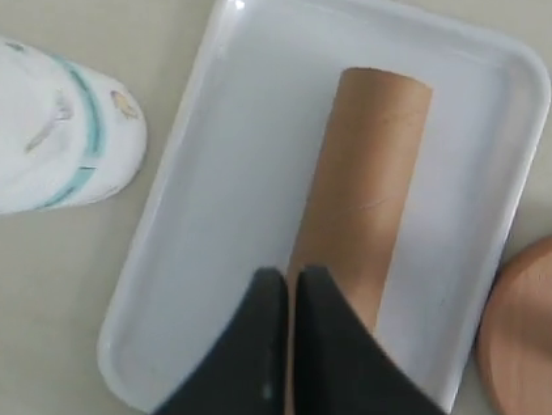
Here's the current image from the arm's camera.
What's the depth to the point at <386, 271>? Tell me briefly. About 33.4 centimetres from the camera.
Which is farther out, the point at <352, 17> or the point at <344, 401>? Tell me briefly. The point at <352, 17> sits farther back.
Which is the closer of the two, the point at <327, 238> or the point at <268, 195>? Tell me briefly. The point at <327, 238>, it seems.
